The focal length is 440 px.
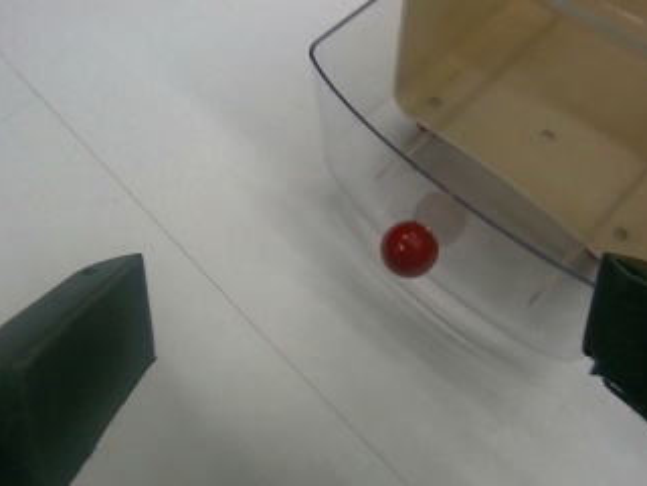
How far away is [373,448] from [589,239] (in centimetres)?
11.4

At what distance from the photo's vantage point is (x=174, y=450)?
167mm

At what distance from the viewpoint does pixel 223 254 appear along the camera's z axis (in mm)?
199

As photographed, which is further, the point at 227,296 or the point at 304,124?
the point at 304,124

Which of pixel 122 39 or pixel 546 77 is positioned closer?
pixel 546 77

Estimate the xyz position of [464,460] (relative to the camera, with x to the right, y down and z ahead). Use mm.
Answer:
(50, 78, 157)

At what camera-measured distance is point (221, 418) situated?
0.559 feet

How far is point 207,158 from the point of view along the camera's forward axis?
0.221 meters

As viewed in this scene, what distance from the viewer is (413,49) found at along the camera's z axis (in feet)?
0.588

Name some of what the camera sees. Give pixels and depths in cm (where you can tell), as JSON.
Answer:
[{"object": "clear plastic drawer", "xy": [464, 282]}, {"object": "small red knob", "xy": [409, 248], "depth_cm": 13.0}]

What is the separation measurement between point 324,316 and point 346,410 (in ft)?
0.122

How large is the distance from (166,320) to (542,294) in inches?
6.19

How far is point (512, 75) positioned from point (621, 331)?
0.157 metres

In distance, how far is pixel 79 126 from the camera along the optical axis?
0.237 metres

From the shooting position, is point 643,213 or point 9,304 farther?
point 9,304

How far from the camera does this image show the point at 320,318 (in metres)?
0.182

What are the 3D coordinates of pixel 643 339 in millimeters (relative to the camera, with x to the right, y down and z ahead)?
(56, 17, 76)

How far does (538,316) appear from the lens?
0.175m
